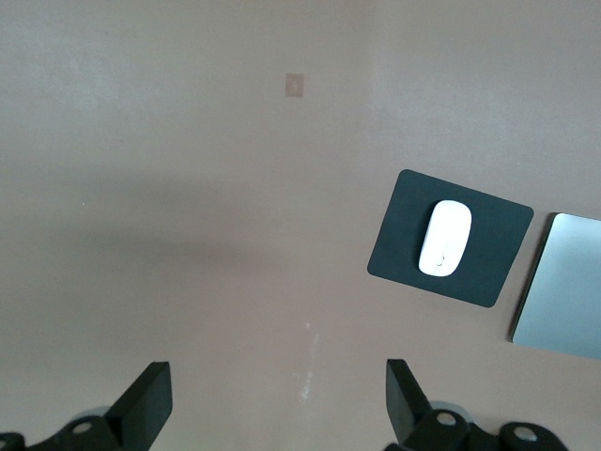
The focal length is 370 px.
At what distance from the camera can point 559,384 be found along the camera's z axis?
58.3 centimetres

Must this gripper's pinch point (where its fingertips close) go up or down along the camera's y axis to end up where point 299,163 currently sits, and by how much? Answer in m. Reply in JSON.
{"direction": "up", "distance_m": 0.154}

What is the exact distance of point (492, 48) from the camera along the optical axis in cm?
47.7

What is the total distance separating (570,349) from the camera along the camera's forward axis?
0.565m

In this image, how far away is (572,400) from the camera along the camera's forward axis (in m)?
0.589

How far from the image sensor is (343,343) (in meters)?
0.571

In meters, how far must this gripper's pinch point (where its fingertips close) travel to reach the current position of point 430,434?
0.081

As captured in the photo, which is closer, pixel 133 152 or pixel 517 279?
pixel 133 152

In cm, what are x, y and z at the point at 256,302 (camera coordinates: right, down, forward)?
(-7.1, 11.1, 55.7)

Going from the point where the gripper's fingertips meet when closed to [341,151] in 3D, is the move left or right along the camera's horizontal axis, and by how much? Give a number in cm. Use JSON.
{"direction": "right", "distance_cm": 6.3}

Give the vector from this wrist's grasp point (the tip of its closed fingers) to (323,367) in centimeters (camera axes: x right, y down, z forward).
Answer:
(4.2, 15.9, 41.6)

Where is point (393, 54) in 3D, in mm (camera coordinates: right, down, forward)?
(120, -232, 479)

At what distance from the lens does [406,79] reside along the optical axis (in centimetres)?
48.6

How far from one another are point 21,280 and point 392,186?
57.6 cm

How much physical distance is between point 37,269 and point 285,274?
0.377 meters

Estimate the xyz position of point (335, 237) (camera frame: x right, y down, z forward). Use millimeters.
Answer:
(47, 11, 534)

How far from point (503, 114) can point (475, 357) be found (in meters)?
0.371

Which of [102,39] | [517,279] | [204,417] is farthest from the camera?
[204,417]

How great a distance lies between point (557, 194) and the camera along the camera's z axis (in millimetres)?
519

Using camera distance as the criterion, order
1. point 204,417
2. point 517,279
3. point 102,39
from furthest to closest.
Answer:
point 204,417 → point 517,279 → point 102,39

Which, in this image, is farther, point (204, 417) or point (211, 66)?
point (204, 417)

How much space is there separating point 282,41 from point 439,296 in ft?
1.406

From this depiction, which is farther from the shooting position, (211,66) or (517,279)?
(517,279)

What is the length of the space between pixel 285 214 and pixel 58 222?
0.333 metres

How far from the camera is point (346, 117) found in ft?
1.633

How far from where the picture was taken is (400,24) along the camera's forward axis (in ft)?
1.545

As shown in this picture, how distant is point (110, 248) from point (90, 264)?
41 millimetres
